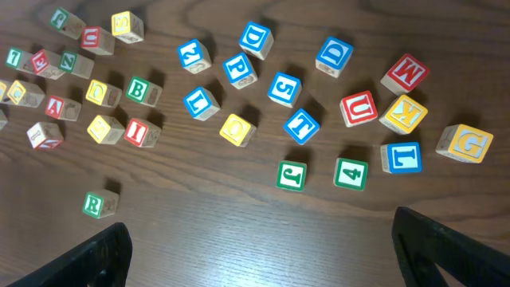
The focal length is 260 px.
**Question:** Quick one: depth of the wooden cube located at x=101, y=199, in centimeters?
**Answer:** 35.1 cm.

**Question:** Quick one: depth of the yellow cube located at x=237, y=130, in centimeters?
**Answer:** 30.7 cm.

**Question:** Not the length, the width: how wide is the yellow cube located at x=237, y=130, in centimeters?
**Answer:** 3.4 cm.

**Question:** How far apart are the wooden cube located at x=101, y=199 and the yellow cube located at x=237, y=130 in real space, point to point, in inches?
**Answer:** 8.5 in.

